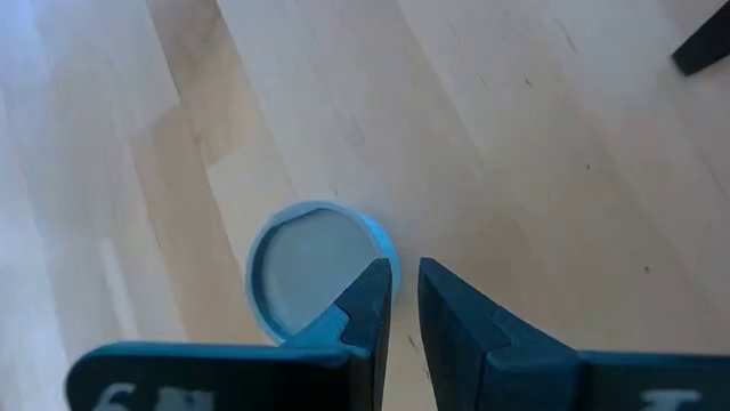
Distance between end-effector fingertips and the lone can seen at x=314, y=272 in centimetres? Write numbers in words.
six centimetres
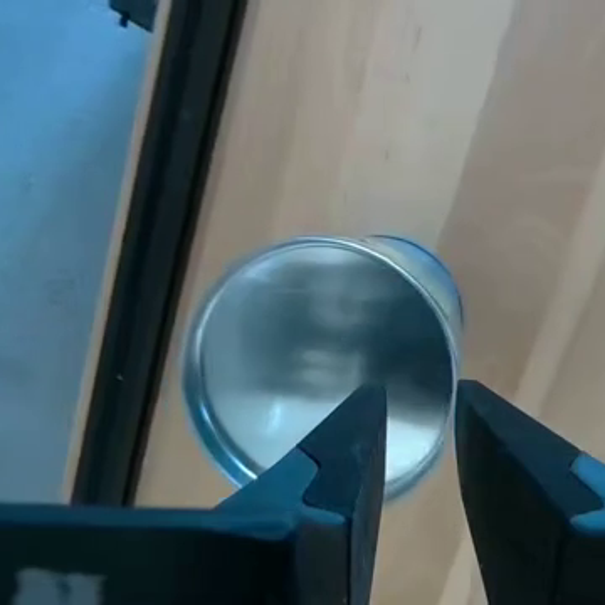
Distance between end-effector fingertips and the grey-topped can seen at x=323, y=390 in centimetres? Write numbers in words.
three centimetres
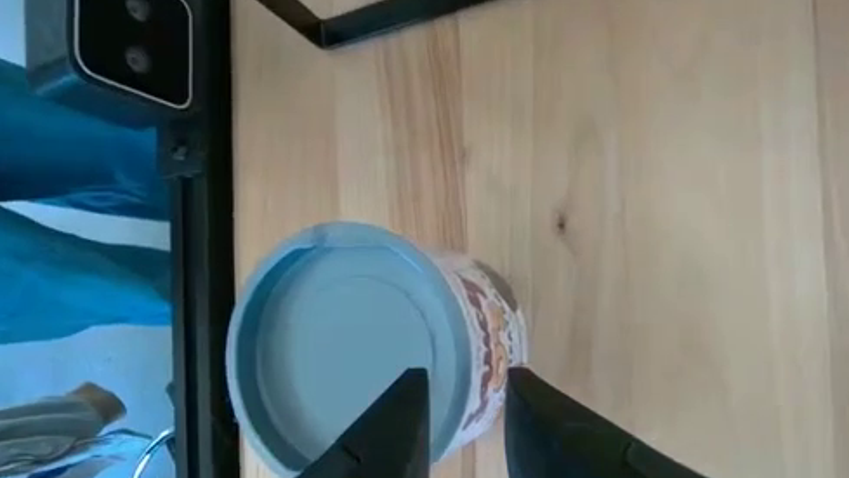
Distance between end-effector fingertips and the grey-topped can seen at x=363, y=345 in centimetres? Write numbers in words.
three centimetres
